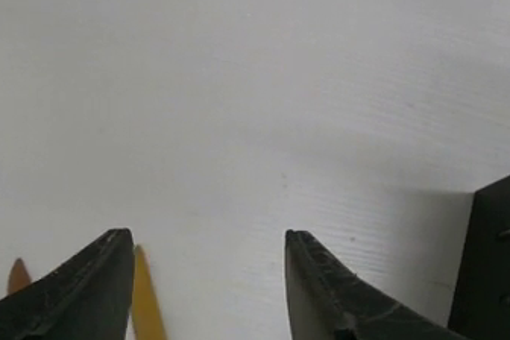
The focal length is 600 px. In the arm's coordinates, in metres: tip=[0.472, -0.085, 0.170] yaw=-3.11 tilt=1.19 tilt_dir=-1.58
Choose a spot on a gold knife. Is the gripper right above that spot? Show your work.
Gold knife: at (147, 321)
Spot straight below the gripper: (192, 300)
Error right in the picture ≈ -0.021 m
Error up in the picture ≈ -0.009 m
Picture right, in the arm's axes = (cos(yaw), sin(yaw)) = (cos(-3.11), sin(-3.11)) = (-1.000, -0.032)
Picture up, in the arm's axes = (-sin(yaw), cos(yaw)) = (0.032, -1.000)
Move = error right · picture right + error up · picture up = -0.021 · (-1.000, -0.032) + (-0.009) · (0.032, -1.000) = (0.021, 0.010) m
Goal = tip + move = (0.472, -0.085) + (0.021, 0.010) = (0.493, -0.075) m
Distance to move = √(0.021² + 0.010²) = 0.023 m
Lined up (within 0.02 m)? 0.023 ≥ 0.02, so no
